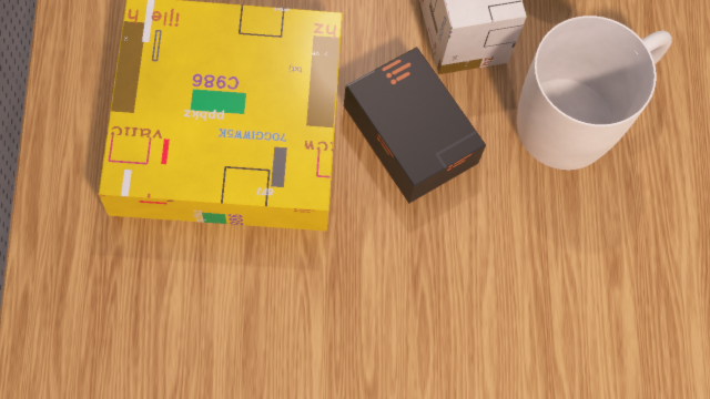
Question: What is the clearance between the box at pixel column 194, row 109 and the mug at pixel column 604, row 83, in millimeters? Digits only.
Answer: 125

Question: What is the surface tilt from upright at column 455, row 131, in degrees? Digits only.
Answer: 90

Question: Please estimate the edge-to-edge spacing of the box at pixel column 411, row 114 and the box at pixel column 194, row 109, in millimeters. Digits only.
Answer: 6

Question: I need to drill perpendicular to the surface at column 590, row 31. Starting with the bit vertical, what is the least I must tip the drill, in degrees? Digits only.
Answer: 90

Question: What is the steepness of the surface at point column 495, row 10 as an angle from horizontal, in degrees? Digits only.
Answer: 0

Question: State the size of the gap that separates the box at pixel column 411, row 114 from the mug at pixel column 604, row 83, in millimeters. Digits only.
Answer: 32

